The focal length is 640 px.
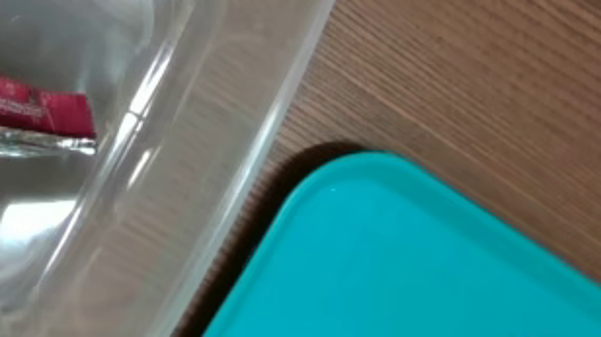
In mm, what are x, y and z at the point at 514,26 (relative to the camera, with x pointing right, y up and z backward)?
(106, 73, -344)

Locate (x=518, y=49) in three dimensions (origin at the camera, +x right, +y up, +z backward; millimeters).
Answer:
(109, 61, -347)

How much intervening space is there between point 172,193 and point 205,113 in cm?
3.8

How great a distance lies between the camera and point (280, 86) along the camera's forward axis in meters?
0.17

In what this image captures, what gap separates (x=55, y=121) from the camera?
0.20 m

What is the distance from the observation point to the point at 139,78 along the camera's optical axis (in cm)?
25.9

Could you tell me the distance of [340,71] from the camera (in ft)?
1.00

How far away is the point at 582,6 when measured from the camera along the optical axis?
362 mm

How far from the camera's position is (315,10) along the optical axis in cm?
17.3

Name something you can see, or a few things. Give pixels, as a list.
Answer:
- clear tub (297, 4)

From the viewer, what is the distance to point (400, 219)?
329 millimetres

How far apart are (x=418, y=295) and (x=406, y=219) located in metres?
0.04

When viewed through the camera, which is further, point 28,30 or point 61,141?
point 28,30

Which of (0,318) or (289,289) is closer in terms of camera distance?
(0,318)

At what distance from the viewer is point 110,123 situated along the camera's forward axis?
0.843 ft

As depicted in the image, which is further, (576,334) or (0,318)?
(576,334)

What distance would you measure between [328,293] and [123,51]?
0.15m

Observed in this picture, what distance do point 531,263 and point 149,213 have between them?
208mm
